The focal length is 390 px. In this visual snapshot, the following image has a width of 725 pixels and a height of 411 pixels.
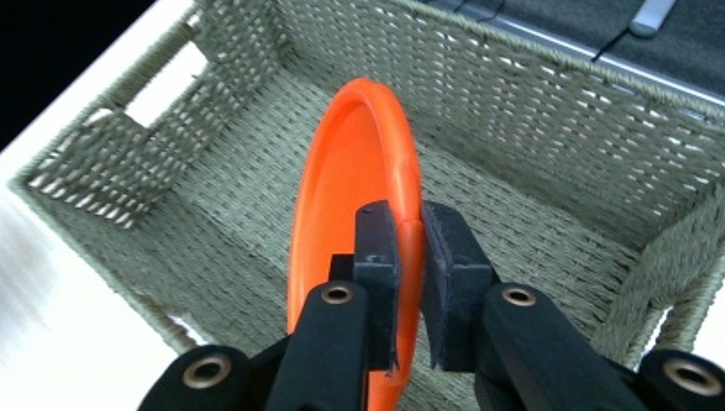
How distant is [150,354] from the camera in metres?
0.330

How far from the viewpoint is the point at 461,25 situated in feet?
0.828

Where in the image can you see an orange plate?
[349, 199]

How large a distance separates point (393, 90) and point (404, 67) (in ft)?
0.138

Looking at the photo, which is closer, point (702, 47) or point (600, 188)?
point (600, 188)

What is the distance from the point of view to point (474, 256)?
7.8 cm

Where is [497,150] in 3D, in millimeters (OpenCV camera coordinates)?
(116, -47, 333)

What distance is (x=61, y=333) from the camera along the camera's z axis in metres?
0.355

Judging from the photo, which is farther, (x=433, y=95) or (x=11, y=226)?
(x=11, y=226)

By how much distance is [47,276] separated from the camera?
38.2 centimetres

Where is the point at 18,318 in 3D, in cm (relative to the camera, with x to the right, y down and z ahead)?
(-32.6, 10.8, 37.0)

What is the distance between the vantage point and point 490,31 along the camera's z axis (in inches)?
9.58

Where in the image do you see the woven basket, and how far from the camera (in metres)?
(558, 97), 0.251 metres

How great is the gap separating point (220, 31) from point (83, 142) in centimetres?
14.2

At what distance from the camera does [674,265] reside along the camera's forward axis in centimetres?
21.5

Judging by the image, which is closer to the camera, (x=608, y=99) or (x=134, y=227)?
(x=608, y=99)

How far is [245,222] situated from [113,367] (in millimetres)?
165

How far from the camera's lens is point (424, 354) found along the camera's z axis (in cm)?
28.5

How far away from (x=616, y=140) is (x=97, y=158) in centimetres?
37.9
